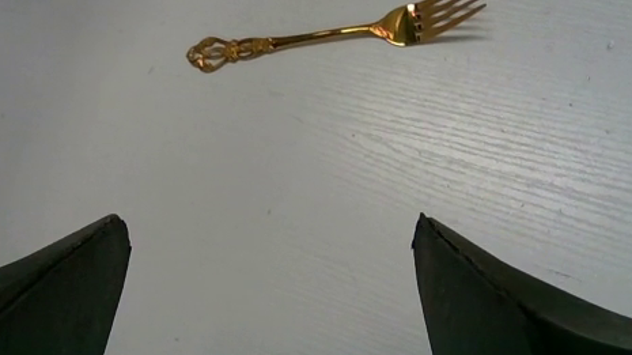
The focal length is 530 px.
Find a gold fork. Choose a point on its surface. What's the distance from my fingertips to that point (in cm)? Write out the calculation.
Where the fingertips would meet: at (270, 230), depth ≈ 14.9 cm
Gold fork: at (415, 23), depth ≈ 32.9 cm
Forward = object depth - fingertip depth = 32.9 - 14.9 = 18.0 cm
Right of the fingertips ≈ 8.2 cm
Down from the fingertips ≈ -10.8 cm
Total distance = sqrt(forward^2 + right^2 + down^2) = sqrt(18.0^2 + 8.2^2 + (-10.8)^2) = 22.5 cm
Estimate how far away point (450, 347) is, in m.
0.117
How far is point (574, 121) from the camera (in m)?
0.291
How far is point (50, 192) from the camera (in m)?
0.402
